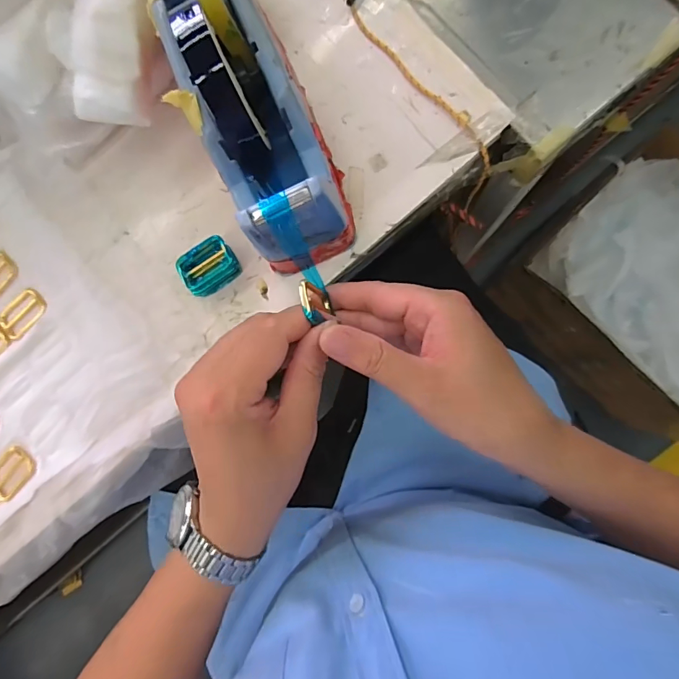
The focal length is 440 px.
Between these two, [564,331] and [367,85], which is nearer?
[367,85]

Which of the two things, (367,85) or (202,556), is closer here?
(202,556)

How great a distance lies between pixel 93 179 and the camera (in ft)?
1.236

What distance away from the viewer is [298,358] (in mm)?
264

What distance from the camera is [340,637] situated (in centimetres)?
25.8

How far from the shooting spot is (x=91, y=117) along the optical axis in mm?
307

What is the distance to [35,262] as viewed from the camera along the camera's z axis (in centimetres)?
37.8

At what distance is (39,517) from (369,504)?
0.296 m

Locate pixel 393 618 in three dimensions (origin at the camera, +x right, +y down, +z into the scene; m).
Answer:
(0.030, 0.160, 0.257)

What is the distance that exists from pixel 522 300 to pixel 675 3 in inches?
22.67

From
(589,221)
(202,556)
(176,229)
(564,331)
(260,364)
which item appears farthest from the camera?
(564,331)

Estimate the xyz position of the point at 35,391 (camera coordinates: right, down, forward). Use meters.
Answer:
(-0.266, 0.045, 0.377)

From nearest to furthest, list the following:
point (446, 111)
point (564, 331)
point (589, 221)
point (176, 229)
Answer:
point (446, 111), point (176, 229), point (589, 221), point (564, 331)

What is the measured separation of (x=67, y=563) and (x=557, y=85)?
54.24 inches

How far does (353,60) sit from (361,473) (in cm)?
37.1

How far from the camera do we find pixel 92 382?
35.9 centimetres

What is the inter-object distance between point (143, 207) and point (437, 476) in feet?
1.193

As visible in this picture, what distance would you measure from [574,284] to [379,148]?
50.4cm

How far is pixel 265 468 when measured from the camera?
245 mm

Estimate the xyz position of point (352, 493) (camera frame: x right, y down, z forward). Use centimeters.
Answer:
(1.2, 15.4, 44.4)

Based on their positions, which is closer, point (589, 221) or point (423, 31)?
point (423, 31)

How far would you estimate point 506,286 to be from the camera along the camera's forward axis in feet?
2.851

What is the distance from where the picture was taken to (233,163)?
0.994ft
